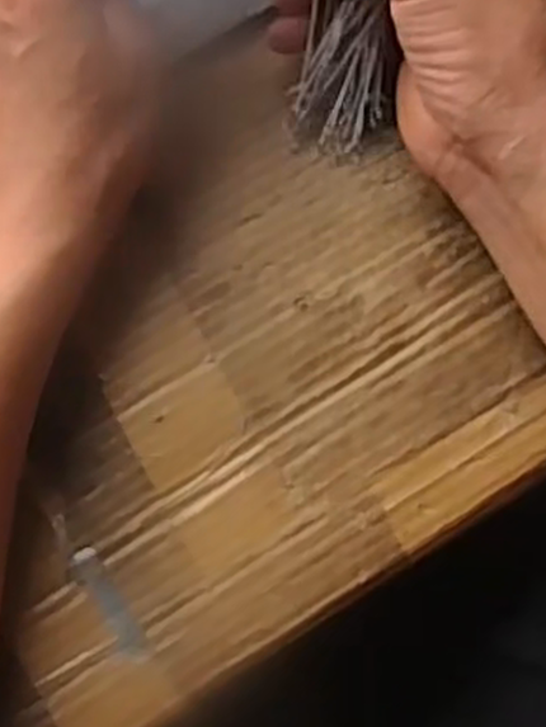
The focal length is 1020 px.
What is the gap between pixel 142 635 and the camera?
371 mm

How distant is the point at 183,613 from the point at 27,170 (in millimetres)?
170

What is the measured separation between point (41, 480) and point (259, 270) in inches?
4.69

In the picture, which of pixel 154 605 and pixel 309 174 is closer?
pixel 154 605

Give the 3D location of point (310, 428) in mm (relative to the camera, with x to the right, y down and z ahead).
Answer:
(14, 26, 398)

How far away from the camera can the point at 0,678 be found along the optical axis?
35.8 centimetres

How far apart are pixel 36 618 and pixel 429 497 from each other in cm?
15.7

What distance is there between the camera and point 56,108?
339 millimetres

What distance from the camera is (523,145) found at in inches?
13.95

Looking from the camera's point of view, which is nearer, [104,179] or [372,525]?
[104,179]

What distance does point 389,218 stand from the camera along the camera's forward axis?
42.0 centimetres

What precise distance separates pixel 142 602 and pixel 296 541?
6.3cm

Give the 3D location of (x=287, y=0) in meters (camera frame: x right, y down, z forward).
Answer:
(0.005, -0.139, 0.404)

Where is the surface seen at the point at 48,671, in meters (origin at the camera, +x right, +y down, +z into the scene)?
(-0.083, 0.114, 0.363)

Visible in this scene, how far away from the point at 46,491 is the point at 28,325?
2.84 inches

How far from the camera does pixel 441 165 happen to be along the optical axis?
38.6 cm

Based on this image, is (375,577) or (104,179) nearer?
(104,179)

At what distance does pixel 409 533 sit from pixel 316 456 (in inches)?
1.82

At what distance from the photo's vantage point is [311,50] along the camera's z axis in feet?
1.333

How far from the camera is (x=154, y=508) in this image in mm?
383

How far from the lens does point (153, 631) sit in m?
0.373
